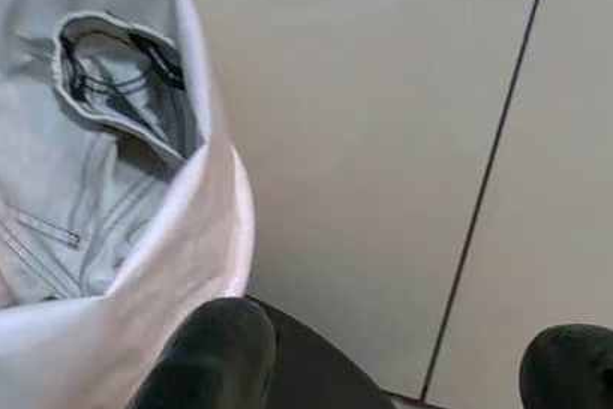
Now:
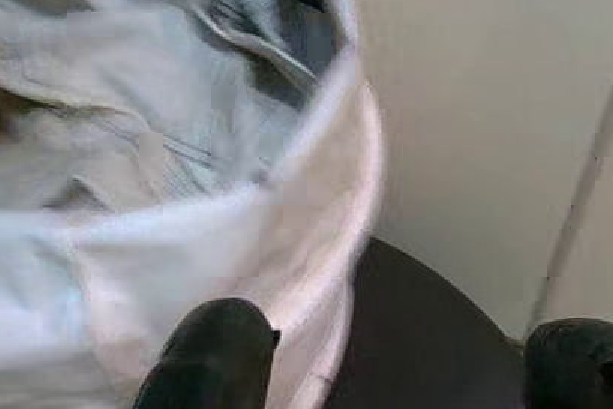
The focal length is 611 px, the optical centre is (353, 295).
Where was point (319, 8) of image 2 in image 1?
[184, 90]
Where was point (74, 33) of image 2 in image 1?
out of view
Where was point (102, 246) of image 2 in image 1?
out of view
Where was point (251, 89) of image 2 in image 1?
[124, 165]
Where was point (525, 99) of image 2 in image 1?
[407, 173]
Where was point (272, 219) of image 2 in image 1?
[114, 324]
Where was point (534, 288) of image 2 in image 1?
[427, 348]
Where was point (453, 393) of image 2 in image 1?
out of view
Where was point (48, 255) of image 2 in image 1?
out of view
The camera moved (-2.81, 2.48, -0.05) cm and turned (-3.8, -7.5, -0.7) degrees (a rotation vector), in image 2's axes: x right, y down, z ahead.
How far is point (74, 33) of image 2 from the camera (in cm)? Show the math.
Match in image 1: out of view, so can't triangulate
Depth by eye ~ 37.4 cm
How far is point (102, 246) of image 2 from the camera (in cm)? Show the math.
Match in image 1: out of view, so can't triangulate
Depth by eye ~ 23.5 cm
